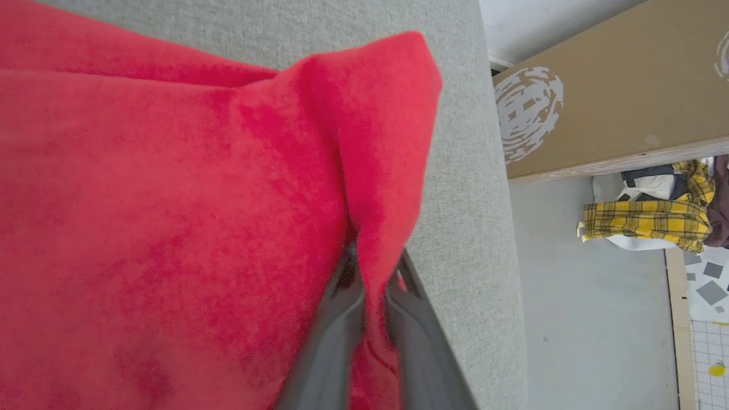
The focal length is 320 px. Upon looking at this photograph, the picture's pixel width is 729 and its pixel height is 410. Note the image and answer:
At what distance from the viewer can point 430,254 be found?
0.170m

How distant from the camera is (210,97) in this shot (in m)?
0.104

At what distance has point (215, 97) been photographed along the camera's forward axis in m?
0.105

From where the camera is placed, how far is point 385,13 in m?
0.179

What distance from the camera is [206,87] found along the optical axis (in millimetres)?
106

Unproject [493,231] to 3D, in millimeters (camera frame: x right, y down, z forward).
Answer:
(85, 18, 211)

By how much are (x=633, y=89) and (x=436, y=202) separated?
1.743 ft

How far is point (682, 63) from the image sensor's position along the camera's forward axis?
43.2cm

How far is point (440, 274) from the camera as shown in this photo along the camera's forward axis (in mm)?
173

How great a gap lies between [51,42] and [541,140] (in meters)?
0.695

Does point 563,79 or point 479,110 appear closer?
point 479,110

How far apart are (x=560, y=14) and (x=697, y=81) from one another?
0.840 feet

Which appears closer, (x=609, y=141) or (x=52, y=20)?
(x=52, y=20)

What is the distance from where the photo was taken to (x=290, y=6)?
0.469ft

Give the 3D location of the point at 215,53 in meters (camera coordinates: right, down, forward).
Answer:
(-0.055, -0.056, 0.119)

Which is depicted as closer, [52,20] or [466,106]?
[52,20]

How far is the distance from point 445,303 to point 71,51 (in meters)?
0.179

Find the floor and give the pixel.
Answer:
(599, 339)
